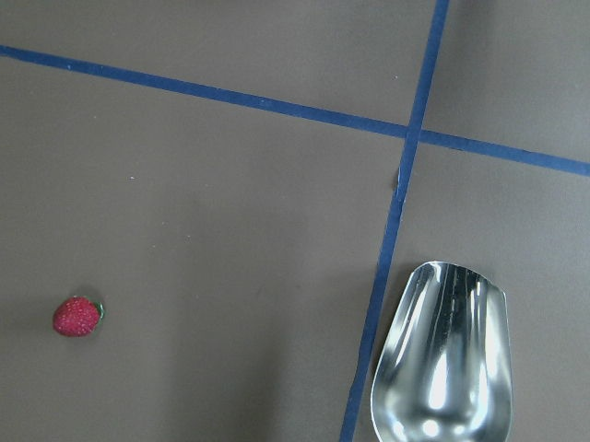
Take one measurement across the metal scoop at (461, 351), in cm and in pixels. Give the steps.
True size ≈ 9.5 cm
Edges: (381, 351), (509, 351)
Size in pixels = 509 − 381 = 128 px
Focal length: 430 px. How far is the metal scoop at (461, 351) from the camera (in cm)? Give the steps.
Distance from the camera = focal length × true size ÷ size in pixels = 430 × 9.5 ÷ 128 = 31.9 cm
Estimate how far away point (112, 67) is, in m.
0.351
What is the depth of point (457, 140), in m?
0.334
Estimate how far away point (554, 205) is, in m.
0.329
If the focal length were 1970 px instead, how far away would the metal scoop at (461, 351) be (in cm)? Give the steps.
Distance from the camera = focal length × true size ÷ size in pixels = 1970 × 9.5 ÷ 128 = 146.2 cm
